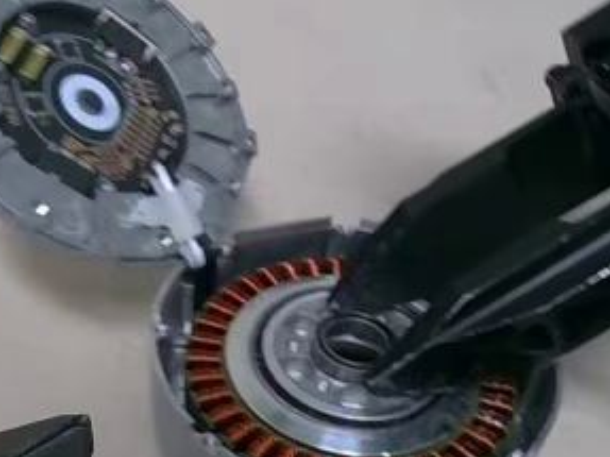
Locate the lid with one point. -> (77, 94)
How far into the scene is the surface at (39, 134), counting from the camera? -> around 192 mm
Could you estimate how far the surface at (215, 400) is from the camera? -> around 173 mm
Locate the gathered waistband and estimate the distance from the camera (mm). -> I'd need a view that shows the gathered waistband, and this one doesn't.
